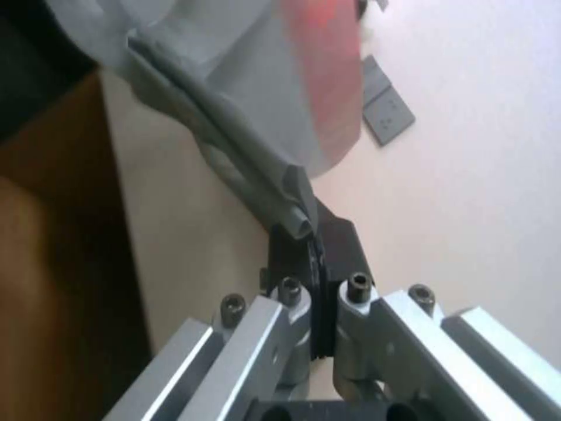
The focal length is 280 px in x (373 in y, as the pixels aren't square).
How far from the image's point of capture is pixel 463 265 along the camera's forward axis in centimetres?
52.7

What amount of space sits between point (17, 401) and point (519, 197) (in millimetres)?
842

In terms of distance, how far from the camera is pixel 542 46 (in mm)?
603

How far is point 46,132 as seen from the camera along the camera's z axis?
451 mm

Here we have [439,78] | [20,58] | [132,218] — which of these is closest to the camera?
[132,218]

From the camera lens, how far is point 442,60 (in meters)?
0.648

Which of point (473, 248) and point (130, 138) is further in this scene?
point (473, 248)

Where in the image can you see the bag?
(245, 116)

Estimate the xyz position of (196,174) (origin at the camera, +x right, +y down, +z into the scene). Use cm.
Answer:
(-9.6, -3.0, 32.4)

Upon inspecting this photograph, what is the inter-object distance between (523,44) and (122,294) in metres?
0.968

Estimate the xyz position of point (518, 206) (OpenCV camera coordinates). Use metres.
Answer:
(0.457, -0.005, 0.534)

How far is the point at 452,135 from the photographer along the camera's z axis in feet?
1.970

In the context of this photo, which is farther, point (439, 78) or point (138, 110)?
point (439, 78)

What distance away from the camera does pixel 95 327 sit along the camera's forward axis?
0.508 metres

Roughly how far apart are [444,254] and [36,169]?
74.7 cm

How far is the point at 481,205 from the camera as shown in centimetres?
55.0

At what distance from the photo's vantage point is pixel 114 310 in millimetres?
565

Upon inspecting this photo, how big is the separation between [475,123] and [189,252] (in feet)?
2.028
